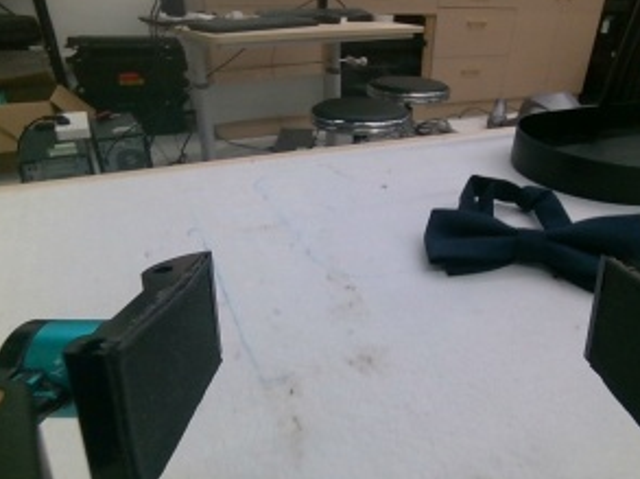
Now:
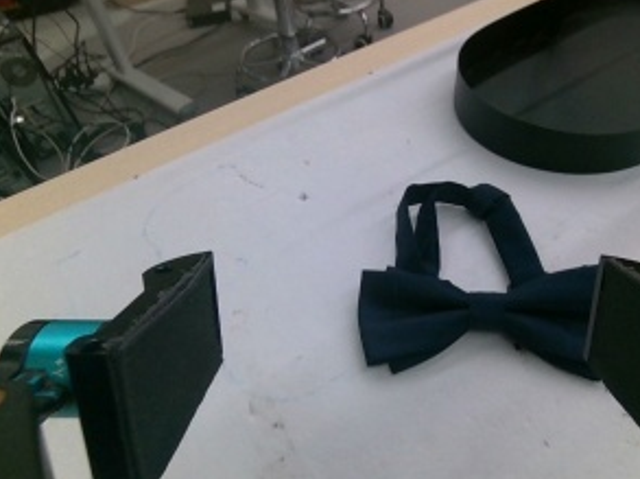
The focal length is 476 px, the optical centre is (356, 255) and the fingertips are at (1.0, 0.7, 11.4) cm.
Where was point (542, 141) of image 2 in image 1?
[584, 170]
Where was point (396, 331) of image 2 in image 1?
[455, 244]
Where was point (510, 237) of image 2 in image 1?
[551, 215]
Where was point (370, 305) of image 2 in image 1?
[435, 229]
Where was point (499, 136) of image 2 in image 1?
[547, 169]
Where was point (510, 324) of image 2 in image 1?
[550, 251]
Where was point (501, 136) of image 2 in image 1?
[549, 169]
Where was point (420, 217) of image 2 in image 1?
[480, 196]
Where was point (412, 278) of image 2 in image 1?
[471, 214]
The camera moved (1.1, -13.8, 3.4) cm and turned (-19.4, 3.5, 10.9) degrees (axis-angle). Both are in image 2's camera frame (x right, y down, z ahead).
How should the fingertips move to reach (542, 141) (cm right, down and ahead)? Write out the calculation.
Same point in image 1: (584, 170)
Lens distortion: small
Corrected for the turn = (584, 170) rotated by (19.4, -3.5, -10.9) degrees = (541, -55)
Shift in y = -55 - 141 = -196 px
Pixels from centre = -55 - 255 = -310 px
Depth = (focal length * move down - pixels from centre * move ahead) / shift = (476 * (-13.8) - (-310) * 3.4) / (-196) = (-6568.8 - (-1054)) / (-196) = -5514.8 / (-196) = 28.1 cm
Right of the camera = (x - centre x) * depth / focal length = (542 - 356) * 28.1 / 476 = 11.0 cm
Down from the camera = (y - centre y) * depth / focal length = (141 - 255) * 28.1 / 476 = -6.7 cm
From the fingertips = (right, down, depth) - fingertips = (11.0, -6.7, 28.1) - (1.0, 0.7, 11.4) = (10.0, -7.4, 16.7) cm
Would the fingertips close on that exact spot? no
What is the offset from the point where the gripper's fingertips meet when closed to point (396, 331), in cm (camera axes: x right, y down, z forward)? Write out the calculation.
Same point in image 1: (455, 244)
Lens distortion: small
Corrected for the turn = (455, 244) rotated by (19.4, -3.5, -10.9) degrees = (411, 59)
Shift in y = 59 - 331 = -272 px
Pixels from centre = 59 - 255 = -196 px
Depth = (focal length * move down - pixels from centre * move ahead) / shift = (476 * (-13.8) - (-196) * 3.4) / (-272) = (-6568.8 - (-666.4)) / (-272) = -5902.4 / (-272) = 21.7 cm
Right of the camera = (x - centre x) * depth / focal length = (396 - 356) * 21.7 / 476 = 1.8 cm
Down from the camera = (y - centre y) * depth / focal length = (331 - 255) * 21.7 / 476 = 3.5 cm
From the fingertips = (right, down, depth) - fingertips = (1.8, 3.5, 21.7) - (1.0, 0.7, 11.4) = (0.8, 2.8, 10.3) cm
Would the fingertips close on that exact spot? no
